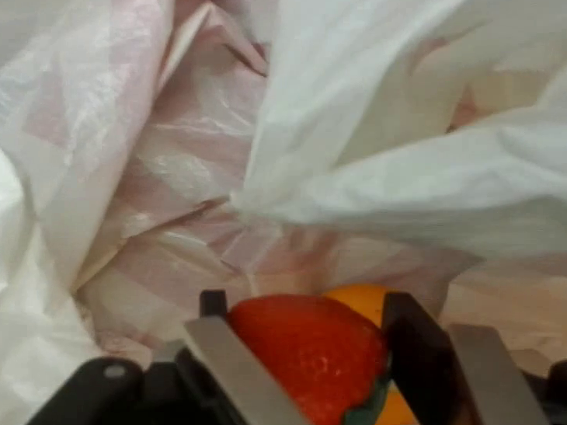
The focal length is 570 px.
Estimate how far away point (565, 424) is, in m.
0.113
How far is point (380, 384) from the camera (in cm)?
13.9
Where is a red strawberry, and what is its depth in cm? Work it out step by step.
Pixel: (316, 343)
Edges: (277, 295), (365, 400)
Apparent size = sqrt((365 - 277)^2 + (400 - 295)^2) = 137 px
Physical size: about 3.5 cm
Depth = focal length * physical size / apparent size = 570 * 3.5 / 137 = 14.6 cm
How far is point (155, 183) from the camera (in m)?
0.285
